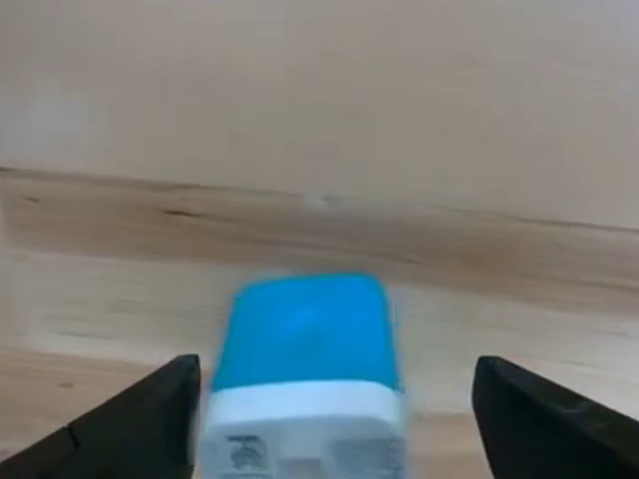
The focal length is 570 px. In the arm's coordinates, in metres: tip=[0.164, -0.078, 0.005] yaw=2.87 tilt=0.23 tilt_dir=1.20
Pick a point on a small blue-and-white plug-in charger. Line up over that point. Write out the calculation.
Small blue-and-white plug-in charger: at (303, 417)
Spot straight below the gripper: (341, 381)
Error right in the picture: about -0.007 m
Error up in the picture: about 0.016 m (measured in the arm's xy plane; from this camera angle, the point appears below the landing spot)
Picture right, in the arm's axes = (cos(yaw), sin(yaw)) = (cos(2.87), sin(2.87)) = (-0.963, 0.268)
Picture up, in the arm's axes = (-sin(yaw), cos(yaw)) = (-0.268, -0.963)
Move = error right * picture right + error up * picture up = -0.007 * (-0.963, 0.268) + 0.016 * (-0.268, -0.963) = (0.002, -0.017) m
New position = tip + move = (0.164, -0.078) + (0.002, -0.017) = (0.166, -0.095) m
Length of the move = sqrt(0.002^2 + (-0.017)^2) = 0.017 m
Lined up before moving (within 0.02 m)? 0.017 < 0.02, so yes
